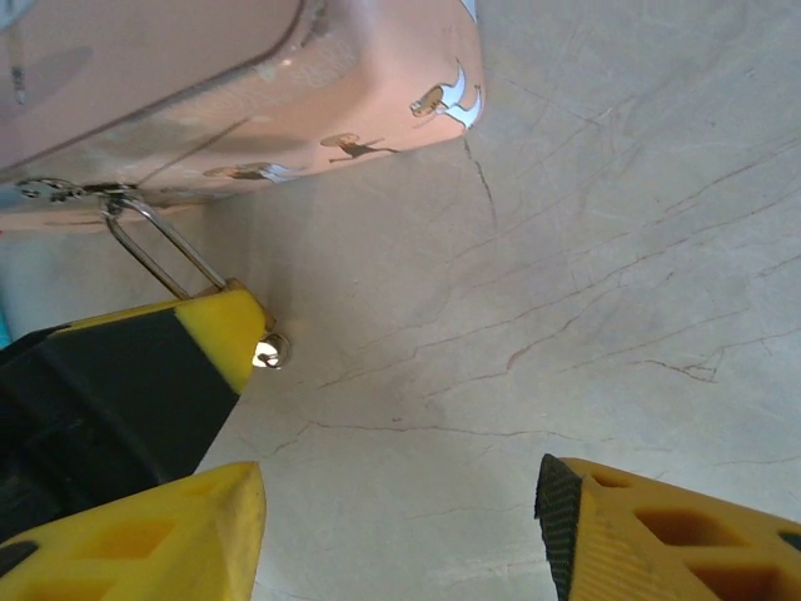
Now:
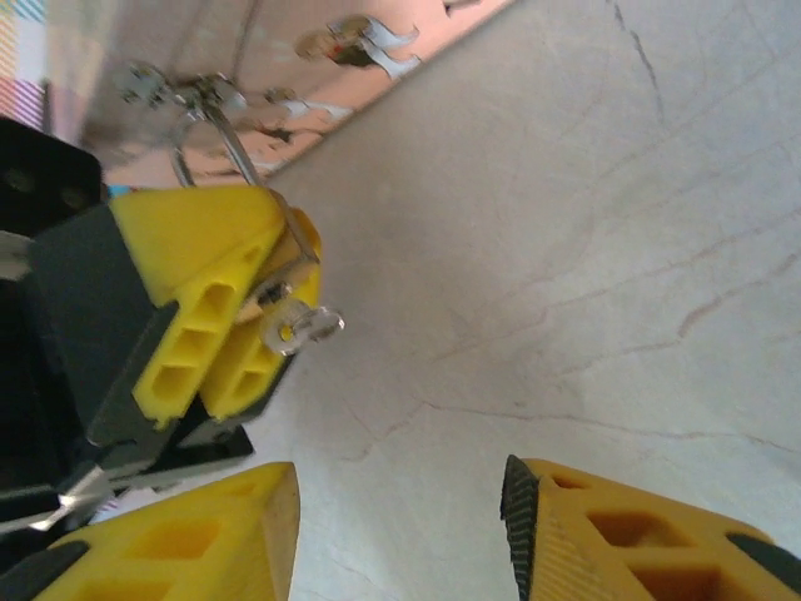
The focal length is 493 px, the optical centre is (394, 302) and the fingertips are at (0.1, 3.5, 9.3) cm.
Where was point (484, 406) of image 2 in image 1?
[367, 422]
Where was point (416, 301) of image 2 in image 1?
[303, 338]
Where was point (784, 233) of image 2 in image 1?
[565, 307]
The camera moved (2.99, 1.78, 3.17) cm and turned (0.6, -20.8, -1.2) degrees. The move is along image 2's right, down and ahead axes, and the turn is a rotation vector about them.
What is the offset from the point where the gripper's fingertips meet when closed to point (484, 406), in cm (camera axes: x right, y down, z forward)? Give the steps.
In image 1: (367, 422)
Lens distortion: small
Corrected for the turn = (367, 422) rotated by (-0.6, 20.8, 1.2) degrees = (548, 435)
Shift in x = 548 - 484 = 64 px
Pixels from centre = 548 - 394 = 154 px
Depth = (focal length * move right - pixels from centre * move ahead) / shift = (493 * 2.99 - 154 * 3.17) / 64 = (1474.07 - 488.18) / 64 = 985.89 / 64 = 15.4 cm
Right of the camera = (x - centre x) * depth / focal length = (484 - 394) * 15.4 / 493 = 2.8 cm
Down from the camera = (y - centre y) * depth / focal length = (406 - 302) * 15.4 / 493 = 3.2 cm
Offset = (right, down, depth) - fingertips = (2.8, 3.2, 15.4) - (0.1, 3.5, 9.3) = (2.7, -0.3, 6.1) cm
Between the fingers? no
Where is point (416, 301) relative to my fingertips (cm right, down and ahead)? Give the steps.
In image 1: (303, 338)
Lens distortion: small
Corrected for the turn = (303, 338) rotated by (-0.6, 20.8, 1.2) degrees = (483, 343)
Shift in x = 483 - 416 = 67 px
Pixels from centre = 483 - 394 = 89 px
Depth = (focal length * move right - pixels from centre * move ahead) / shift = (493 * 2.99 - 89 * 3.17) / 67 = (1474.07 - 282.13) / 67 = 1191.94 / 67 = 17.8 cm
Right of the camera = (x - centre x) * depth / focal length = (416 - 394) * 17.8 / 493 = 0.8 cm
Down from the camera = (y - centre y) * depth / focal length = (301 - 302) * 17.8 / 493 = 0.0 cm
Offset = (right, down, depth) - fingertips = (0.8, 0.0, 17.8) - (0.1, 3.5, 9.3) = (0.7, -3.5, 8.5) cm
Between the fingers? no
